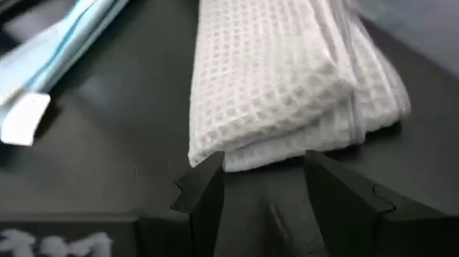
**Question:** To back off from the white tag at pixel (x=22, y=120), should the gripper head right or left in the camera's view?
[A] left
[B] right
**Answer:** B

**Question:** Which vertical edge of the picture, right or left, is nearest to the white tag at pixel (x=22, y=120)?
[A] right
[B] left
**Answer:** B

